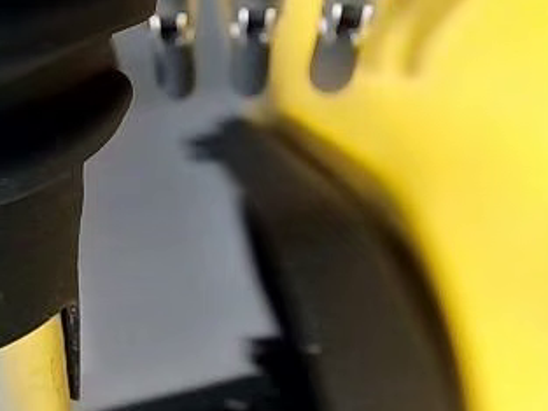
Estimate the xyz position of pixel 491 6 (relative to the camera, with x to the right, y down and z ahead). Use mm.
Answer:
(57, -53, 146)

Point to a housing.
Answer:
[352, 348]

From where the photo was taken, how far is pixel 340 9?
0.461ft

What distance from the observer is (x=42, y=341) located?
0.081 meters

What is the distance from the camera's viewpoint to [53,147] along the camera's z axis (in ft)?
0.197

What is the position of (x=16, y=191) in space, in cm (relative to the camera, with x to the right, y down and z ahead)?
(-3.0, -0.1, 5.9)

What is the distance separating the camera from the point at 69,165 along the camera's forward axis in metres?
0.063

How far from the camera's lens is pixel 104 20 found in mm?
57

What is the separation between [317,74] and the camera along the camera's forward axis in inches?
7.17

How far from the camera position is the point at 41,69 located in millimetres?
56

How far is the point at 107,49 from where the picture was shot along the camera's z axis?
0.221ft
